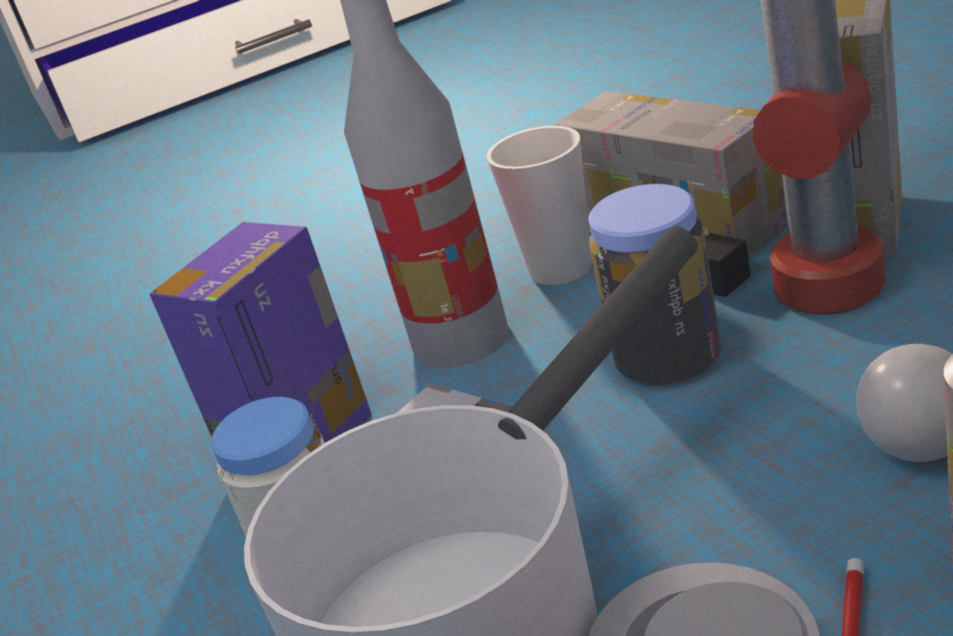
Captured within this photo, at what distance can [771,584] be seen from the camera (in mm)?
609

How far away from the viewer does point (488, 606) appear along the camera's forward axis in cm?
55.2

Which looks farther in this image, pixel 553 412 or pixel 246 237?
pixel 246 237

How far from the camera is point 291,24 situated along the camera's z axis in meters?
1.586

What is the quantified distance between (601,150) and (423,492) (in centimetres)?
36.7

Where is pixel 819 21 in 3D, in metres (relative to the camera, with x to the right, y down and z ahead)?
(0.212, -0.183, 0.747)

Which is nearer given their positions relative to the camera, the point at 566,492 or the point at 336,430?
the point at 566,492

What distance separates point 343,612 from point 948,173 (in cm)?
60.2

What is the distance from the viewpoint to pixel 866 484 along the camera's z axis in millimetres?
688

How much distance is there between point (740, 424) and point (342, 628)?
1.045 ft

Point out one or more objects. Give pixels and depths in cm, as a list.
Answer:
- box (261, 329): 76.3 cm
- cube (727, 263): 87.9 cm

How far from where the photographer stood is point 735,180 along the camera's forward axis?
89.2 centimetres

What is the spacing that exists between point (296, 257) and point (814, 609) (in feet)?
1.258

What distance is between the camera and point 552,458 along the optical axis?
0.634 metres

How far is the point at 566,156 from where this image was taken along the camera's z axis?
90.6 cm

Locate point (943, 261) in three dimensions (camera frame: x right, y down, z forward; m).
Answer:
(0.334, -0.040, 0.862)

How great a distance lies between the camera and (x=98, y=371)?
1021 mm
